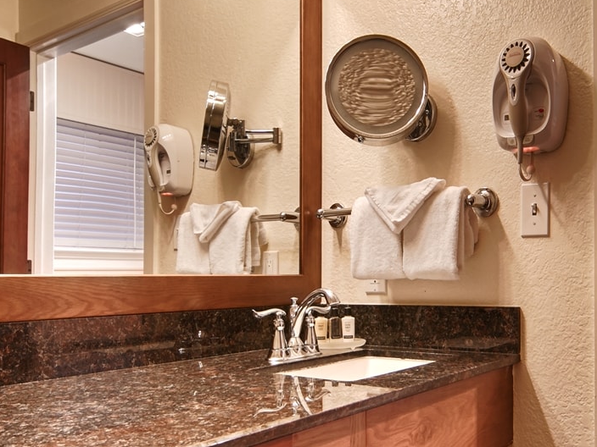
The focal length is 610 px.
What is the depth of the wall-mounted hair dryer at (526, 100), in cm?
133.7
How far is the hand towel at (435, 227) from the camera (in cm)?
147.5
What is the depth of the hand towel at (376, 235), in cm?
157.2
